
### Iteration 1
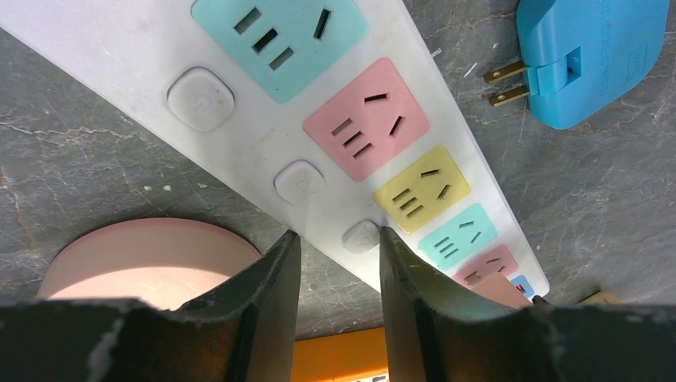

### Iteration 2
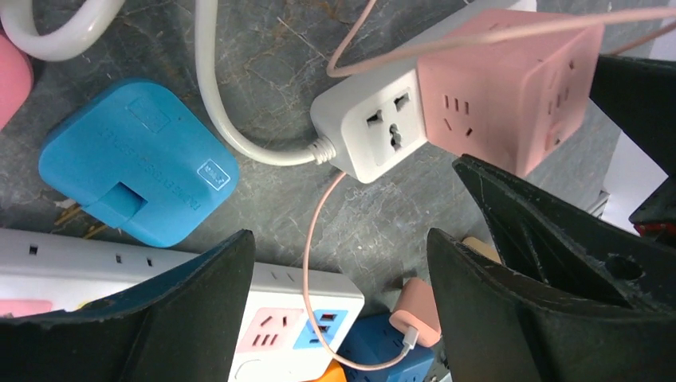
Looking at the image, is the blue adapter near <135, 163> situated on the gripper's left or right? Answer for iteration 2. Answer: I'd say left.
